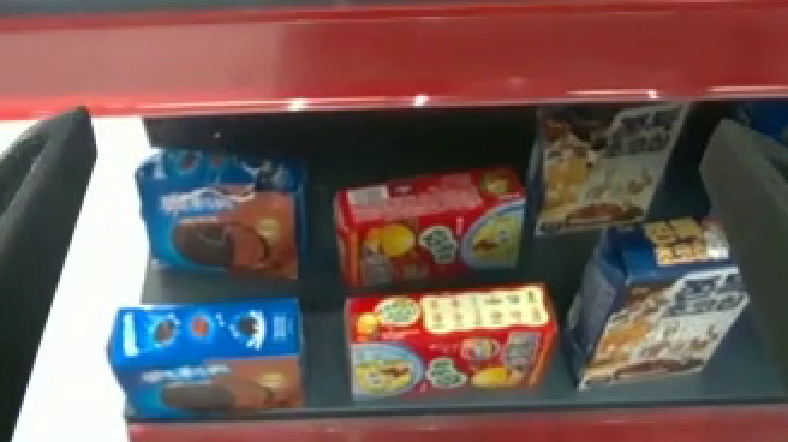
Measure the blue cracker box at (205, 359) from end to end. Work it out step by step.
True span: about 12.9 cm
Endpoints: (111, 365), (299, 354)
Apparent span = sqrt((299 - 111)^2 + (365 - 354)^2) = 188 px
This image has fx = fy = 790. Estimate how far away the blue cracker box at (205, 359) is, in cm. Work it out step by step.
Depth = focal length * true span / apparent span = 790 * 12.9 / 188 = 54.2 cm
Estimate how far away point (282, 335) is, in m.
0.541
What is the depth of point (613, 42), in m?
0.298
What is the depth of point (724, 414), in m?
0.592
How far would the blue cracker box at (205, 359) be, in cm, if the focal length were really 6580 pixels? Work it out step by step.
Depth = focal length * true span / apparent span = 6580 * 12.9 / 188 = 451.5 cm
